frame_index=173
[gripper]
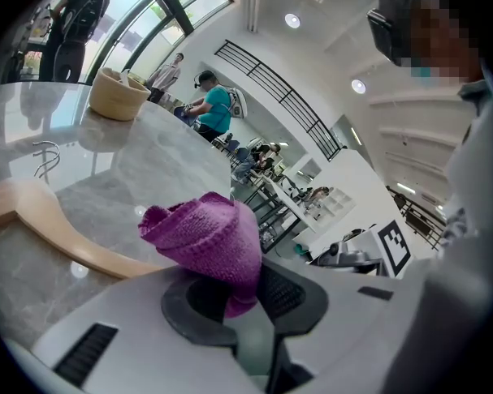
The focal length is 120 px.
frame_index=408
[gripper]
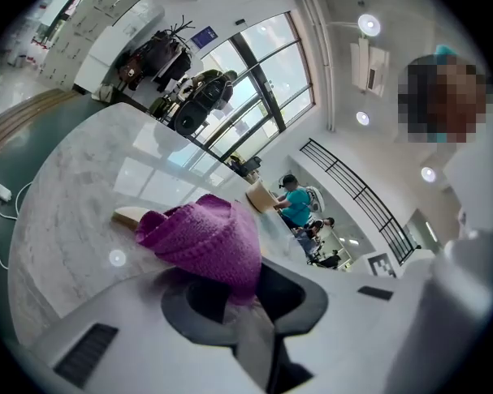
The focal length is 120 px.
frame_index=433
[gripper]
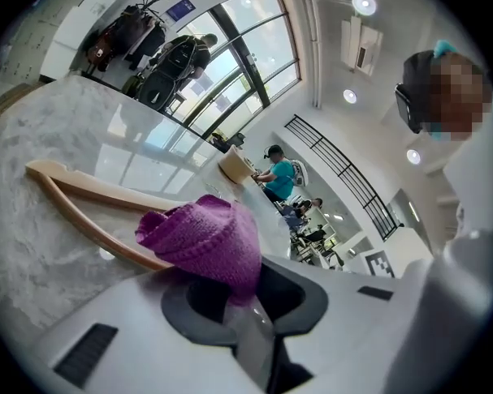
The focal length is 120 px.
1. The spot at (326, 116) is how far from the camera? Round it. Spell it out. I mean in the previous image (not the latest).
Four hundred twenty-nine centimetres.
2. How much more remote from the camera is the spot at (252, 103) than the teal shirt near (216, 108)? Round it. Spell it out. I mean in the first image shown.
Two hundred sixty-six centimetres.
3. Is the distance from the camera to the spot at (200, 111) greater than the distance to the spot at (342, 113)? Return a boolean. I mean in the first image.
False
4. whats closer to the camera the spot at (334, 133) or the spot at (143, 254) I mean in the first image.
The spot at (143, 254).
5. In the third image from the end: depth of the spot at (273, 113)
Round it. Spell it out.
Three hundred sixty-seven centimetres.
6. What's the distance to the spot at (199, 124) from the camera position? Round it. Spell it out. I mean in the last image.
Three hundred twelve centimetres.
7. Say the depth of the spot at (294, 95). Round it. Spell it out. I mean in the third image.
Three hundred sixty-five centimetres.
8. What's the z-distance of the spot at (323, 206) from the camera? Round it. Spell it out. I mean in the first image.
Three hundred thirty-eight centimetres.
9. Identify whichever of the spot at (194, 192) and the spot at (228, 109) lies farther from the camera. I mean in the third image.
The spot at (228, 109).
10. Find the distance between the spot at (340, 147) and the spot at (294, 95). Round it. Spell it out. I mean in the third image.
Two hundred sixty-five centimetres.
